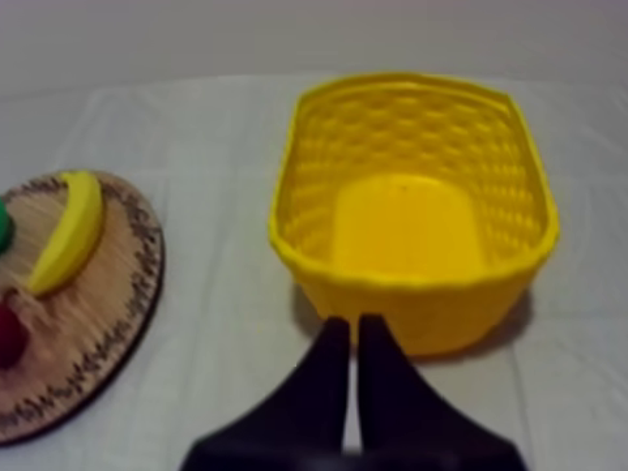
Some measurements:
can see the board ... True.
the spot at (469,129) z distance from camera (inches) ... 16.6
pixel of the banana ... (67,231)
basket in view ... True.
